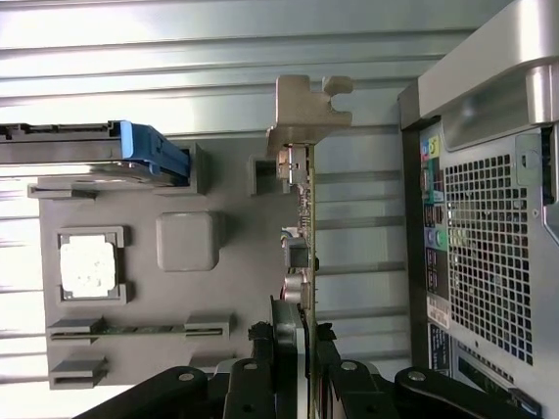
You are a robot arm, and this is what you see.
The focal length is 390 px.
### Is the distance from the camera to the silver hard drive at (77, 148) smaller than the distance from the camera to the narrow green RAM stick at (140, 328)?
yes

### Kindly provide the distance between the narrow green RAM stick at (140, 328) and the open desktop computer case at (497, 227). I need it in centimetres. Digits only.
27.3

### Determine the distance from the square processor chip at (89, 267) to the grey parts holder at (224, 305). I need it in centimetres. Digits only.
11.4

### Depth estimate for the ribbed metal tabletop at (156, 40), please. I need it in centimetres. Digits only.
33.0

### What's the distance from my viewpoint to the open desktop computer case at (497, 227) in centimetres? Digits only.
22.4

